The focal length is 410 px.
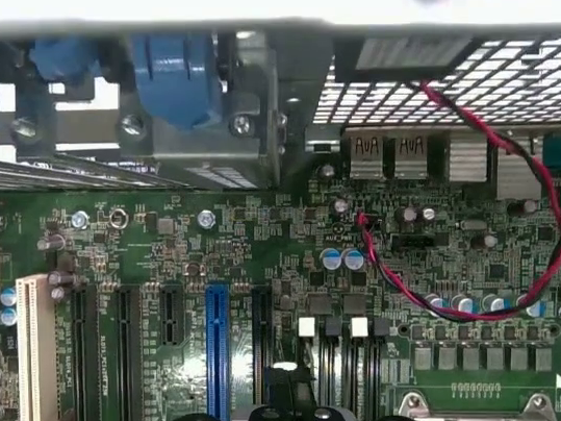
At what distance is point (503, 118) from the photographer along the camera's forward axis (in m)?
0.141

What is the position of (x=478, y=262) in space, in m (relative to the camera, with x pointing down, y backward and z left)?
(0.023, -0.184, -0.088)

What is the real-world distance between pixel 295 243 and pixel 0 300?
141 millimetres

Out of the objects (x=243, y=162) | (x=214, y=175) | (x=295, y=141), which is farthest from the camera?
(x=295, y=141)

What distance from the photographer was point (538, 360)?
6.94 inches

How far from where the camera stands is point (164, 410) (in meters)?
0.185

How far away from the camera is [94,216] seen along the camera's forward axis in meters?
0.185

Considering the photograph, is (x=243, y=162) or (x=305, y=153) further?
(x=305, y=153)

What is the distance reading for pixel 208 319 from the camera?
175 millimetres

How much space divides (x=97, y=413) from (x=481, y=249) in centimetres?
19.1

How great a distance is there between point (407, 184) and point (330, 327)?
0.233ft

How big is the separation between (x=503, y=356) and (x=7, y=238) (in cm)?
22.9

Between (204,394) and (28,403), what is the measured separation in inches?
3.00

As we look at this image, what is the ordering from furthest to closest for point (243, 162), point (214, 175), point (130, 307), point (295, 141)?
point (130, 307), point (295, 141), point (214, 175), point (243, 162)

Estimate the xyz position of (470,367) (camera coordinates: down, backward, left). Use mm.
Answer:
(68, -176, -83)

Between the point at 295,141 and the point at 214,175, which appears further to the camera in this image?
the point at 295,141

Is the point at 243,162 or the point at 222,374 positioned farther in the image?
the point at 222,374

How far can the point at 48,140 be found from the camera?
0.252 ft

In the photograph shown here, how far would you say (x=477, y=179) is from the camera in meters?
0.155

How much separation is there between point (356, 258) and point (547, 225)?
8.7cm

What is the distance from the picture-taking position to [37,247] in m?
0.173

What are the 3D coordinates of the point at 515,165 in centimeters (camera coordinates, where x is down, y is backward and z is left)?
(-1.7, -15.4, -8.7)

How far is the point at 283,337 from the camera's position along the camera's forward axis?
0.602 ft
